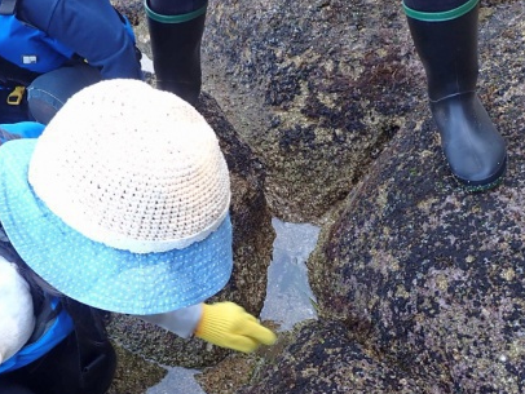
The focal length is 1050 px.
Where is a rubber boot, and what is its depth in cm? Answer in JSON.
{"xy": [459, 97], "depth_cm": 160.2}
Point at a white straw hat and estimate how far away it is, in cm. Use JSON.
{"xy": [120, 200], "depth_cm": 116.0}
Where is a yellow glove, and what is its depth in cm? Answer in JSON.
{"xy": [232, 327], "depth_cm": 157.7}
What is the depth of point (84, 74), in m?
1.910
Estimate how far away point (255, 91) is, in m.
2.132
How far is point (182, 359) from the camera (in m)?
1.758
